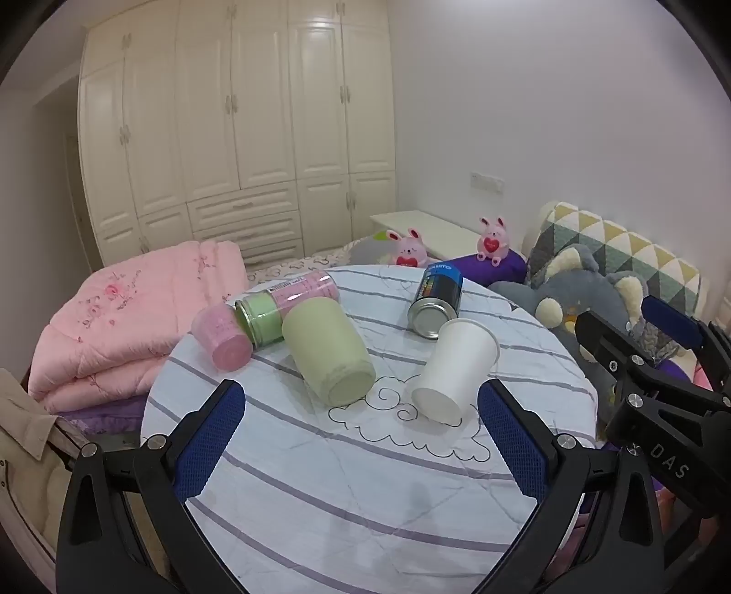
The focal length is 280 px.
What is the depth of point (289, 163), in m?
1.72
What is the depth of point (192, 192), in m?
1.53
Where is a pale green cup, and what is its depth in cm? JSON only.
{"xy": [325, 345], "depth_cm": 26.5}
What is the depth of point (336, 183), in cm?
192.6
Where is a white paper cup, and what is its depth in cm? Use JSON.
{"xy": [465, 353], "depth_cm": 24.2}
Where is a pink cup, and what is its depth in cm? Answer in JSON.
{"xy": [217, 328], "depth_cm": 29.9}
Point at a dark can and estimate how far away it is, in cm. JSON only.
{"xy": [435, 306], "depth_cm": 32.9}
